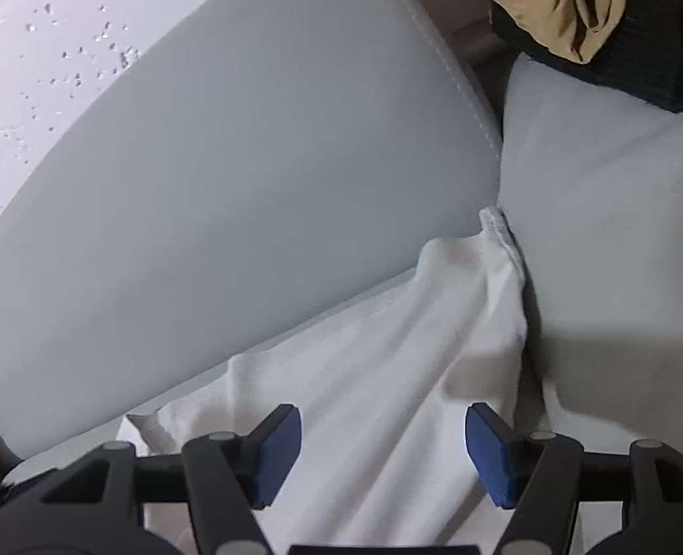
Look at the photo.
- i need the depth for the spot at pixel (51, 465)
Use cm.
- 49.6 cm
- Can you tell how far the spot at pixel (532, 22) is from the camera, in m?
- 0.221 m
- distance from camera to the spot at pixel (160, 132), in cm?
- 38.3 cm
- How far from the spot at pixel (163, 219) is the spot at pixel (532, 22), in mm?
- 330 mm
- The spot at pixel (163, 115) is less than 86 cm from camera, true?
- yes
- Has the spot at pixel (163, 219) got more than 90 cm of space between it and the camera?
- no
